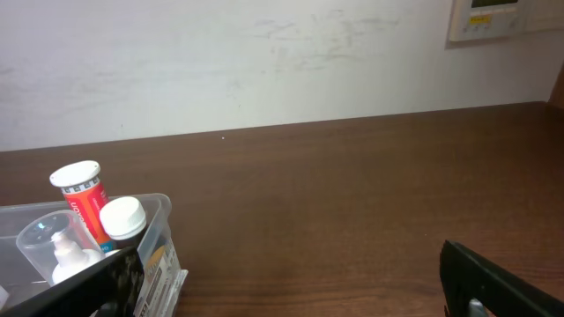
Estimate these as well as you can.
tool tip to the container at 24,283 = 36.8 centimetres.
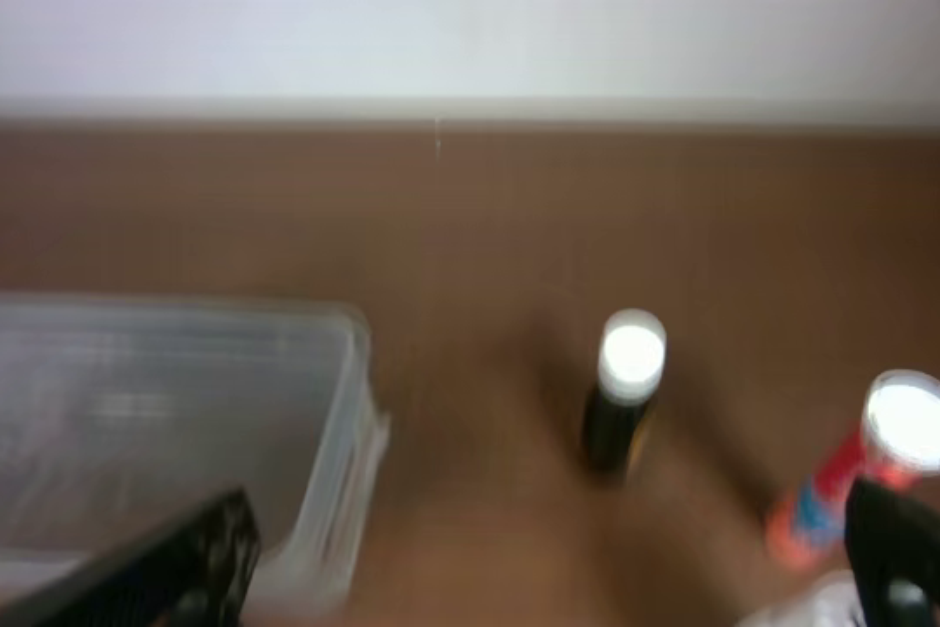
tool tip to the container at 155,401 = 36.8 centimetres.
